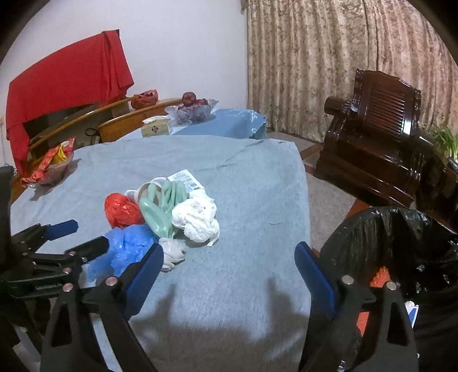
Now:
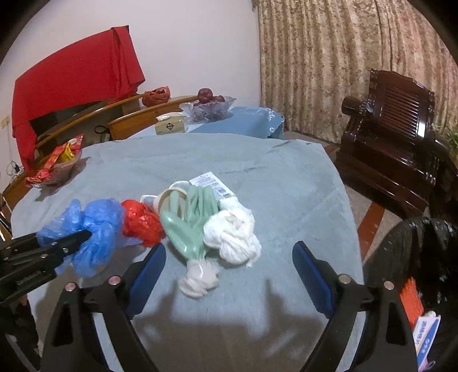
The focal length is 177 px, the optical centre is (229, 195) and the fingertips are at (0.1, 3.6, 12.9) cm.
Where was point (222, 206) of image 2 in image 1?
[190, 196]
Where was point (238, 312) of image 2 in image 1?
[197, 283]
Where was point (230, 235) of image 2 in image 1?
[193, 217]
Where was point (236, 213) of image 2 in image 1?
[200, 201]
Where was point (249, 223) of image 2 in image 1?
[211, 209]
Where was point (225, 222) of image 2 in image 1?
[189, 207]
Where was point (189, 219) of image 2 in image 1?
[162, 206]
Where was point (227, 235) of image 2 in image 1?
[190, 217]
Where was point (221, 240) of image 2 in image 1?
[185, 221]
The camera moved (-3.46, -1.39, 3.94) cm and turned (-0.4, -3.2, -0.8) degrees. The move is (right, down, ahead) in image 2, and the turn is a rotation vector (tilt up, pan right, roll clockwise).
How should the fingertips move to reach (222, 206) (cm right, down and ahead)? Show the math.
In image 1: (190, 196)
Lens distortion: small
Corrected for the turn = (190, 196) rotated by (0.4, 3.2, 0.8) degrees = (200, 194)
Parallax in x = 200 - 222 = -22 px
Pixels from centre = 200 - 229 = -29 px
Depth = (focal length * move right - pixels from centre * move ahead) / parallax = (177 * (-3.46) - (-29) * 3.94) / (-22) = (-612.42 - (-114.26)) / (-22) = -498.16 / (-22) = 22.6 cm
Right of the camera = (x - centre x) * depth / focal length = (222 - 229) * 22.6 / 177 = -0.9 cm
Down from the camera = (y - centre y) * depth / focal length = (206 - 195) * 22.6 / 177 = 1.4 cm
Offset = (right, down, depth) - fingertips = (-0.9, 1.4, 22.6) - (0.1, 3.6, 12.9) = (-1.0, -2.2, 9.7) cm
Would the fingertips close on that exact spot? no
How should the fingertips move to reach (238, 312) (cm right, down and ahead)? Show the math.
In image 1: (197, 283)
Lens distortion: too large to triangulate
Estimated depth: about 13.7 cm
Right of the camera: about 0.9 cm
Down from the camera: about 10.8 cm
Offset = (right, down, depth) - fingertips = (0.9, 10.8, 13.7) - (0.1, 3.6, 12.9) = (0.8, 7.2, 0.8) cm
Would the fingertips close on that exact spot? no
